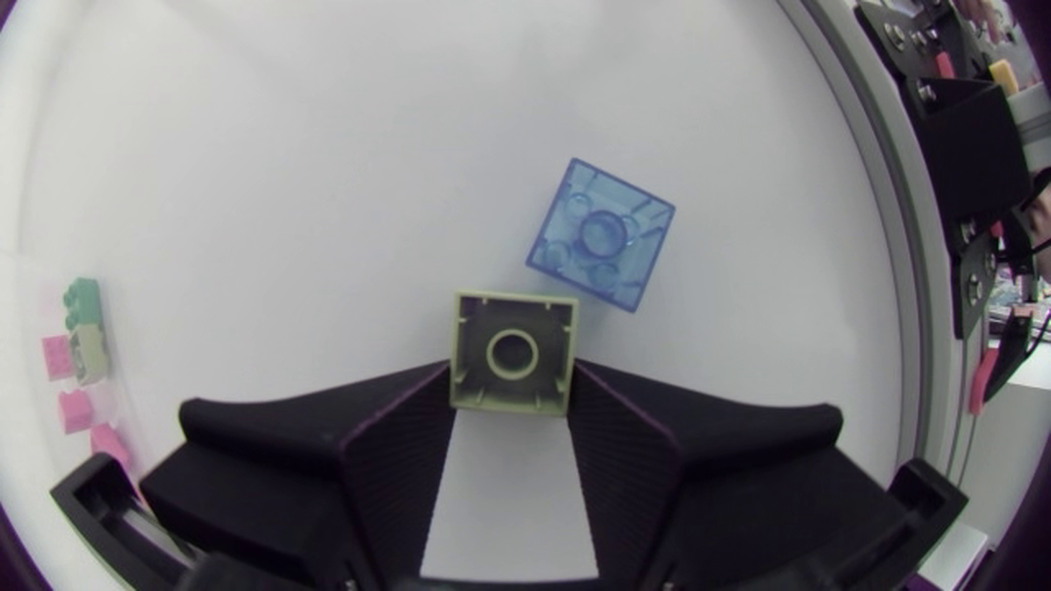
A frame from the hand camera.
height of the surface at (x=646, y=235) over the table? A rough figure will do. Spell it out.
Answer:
Two centimetres.
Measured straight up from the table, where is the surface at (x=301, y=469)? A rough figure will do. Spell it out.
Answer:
Eight centimetres.
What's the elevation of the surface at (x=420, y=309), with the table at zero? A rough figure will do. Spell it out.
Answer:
Zero centimetres.
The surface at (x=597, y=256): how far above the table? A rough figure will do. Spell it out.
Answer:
Two centimetres.
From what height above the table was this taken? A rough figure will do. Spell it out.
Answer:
Twelve centimetres.
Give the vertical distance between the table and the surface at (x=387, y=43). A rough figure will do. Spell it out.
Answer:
Zero centimetres.
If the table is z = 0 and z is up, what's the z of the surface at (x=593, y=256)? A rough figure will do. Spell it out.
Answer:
Two centimetres.
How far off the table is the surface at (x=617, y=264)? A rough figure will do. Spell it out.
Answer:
Two centimetres.
